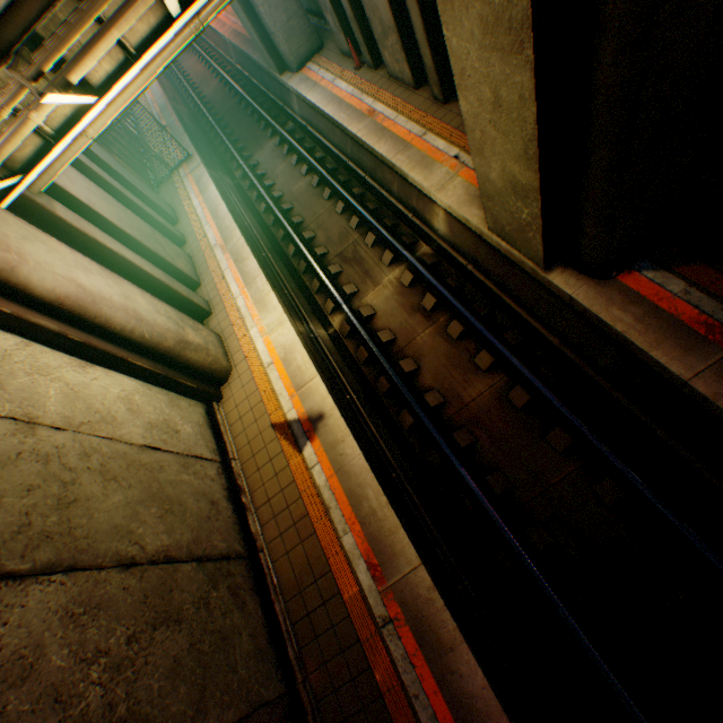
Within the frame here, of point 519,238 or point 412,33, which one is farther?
point 412,33

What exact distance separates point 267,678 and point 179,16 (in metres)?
9.97

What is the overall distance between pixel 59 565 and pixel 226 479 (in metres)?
3.37

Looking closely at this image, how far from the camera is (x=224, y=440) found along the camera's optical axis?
799cm

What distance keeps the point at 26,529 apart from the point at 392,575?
4.71m

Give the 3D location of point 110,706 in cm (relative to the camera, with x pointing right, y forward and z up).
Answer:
(-252, 362, -346)

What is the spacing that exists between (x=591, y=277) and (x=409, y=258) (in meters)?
4.16

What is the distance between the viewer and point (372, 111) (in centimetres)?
1064

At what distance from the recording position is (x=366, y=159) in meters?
11.0

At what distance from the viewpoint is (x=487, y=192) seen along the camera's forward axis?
616cm

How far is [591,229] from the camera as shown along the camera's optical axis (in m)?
5.19

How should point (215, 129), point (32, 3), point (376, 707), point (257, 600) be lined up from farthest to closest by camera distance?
point (215, 129), point (257, 600), point (376, 707), point (32, 3)

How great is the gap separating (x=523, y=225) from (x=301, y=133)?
12038mm

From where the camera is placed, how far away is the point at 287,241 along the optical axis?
39.6 feet

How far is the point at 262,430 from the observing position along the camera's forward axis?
7.81 meters

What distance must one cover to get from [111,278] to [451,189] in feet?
24.1

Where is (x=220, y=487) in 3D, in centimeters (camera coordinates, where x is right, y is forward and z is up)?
(-274, 705, -246)

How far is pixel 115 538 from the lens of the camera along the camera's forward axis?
4738mm

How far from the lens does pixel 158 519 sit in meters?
5.45

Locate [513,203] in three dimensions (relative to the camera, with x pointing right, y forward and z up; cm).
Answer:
(239, 568, 248)

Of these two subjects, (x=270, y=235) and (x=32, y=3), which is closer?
(x=32, y=3)

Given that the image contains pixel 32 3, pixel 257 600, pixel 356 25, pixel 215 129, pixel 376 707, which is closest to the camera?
pixel 32 3
